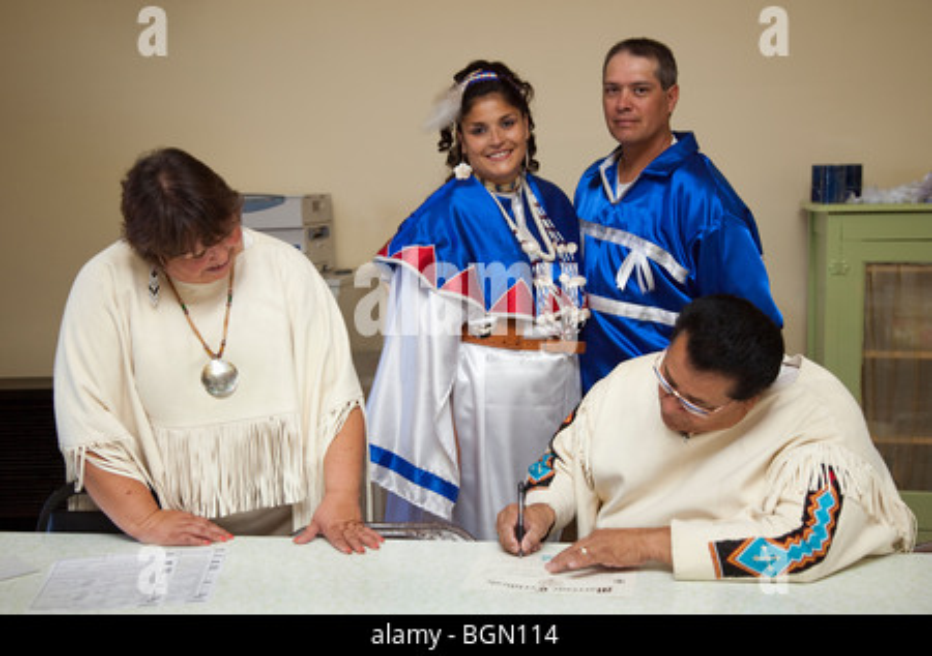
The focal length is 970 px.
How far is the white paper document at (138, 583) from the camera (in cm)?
167.0
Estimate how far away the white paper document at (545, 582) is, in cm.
162.7
